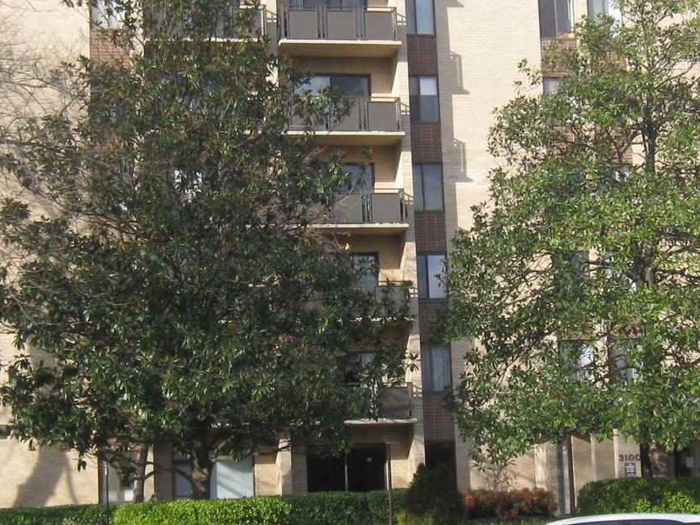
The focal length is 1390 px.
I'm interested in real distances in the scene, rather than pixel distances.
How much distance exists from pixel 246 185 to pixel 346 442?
5.51m

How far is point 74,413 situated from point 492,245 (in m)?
8.43

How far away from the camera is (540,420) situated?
24.6 metres

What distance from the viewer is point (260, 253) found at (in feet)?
83.3

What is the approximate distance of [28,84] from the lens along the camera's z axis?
19510 mm

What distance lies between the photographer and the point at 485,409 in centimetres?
2812

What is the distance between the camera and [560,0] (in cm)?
4054

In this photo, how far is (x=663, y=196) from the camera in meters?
24.7

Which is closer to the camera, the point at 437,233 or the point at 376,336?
the point at 376,336

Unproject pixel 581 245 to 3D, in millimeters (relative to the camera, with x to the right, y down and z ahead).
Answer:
(4102, -313, 24837)

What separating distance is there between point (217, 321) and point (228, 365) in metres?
1.08

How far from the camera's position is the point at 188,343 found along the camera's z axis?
80.6 feet

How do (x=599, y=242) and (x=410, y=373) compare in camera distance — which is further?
(x=410, y=373)

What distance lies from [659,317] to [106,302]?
9.75 m

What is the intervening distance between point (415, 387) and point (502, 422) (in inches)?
458

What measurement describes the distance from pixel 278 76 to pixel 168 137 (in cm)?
395

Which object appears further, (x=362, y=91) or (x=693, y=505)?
(x=362, y=91)

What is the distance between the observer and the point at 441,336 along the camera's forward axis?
88.1ft

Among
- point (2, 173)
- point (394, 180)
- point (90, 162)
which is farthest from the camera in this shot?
point (394, 180)

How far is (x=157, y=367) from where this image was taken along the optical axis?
24713 mm

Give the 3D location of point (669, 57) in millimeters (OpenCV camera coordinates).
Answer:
(5967, -3845, 26094)

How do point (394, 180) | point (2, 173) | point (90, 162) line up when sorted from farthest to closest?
1. point (394, 180)
2. point (90, 162)
3. point (2, 173)

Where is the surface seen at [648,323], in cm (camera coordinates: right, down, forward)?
(520, 105, 2443)
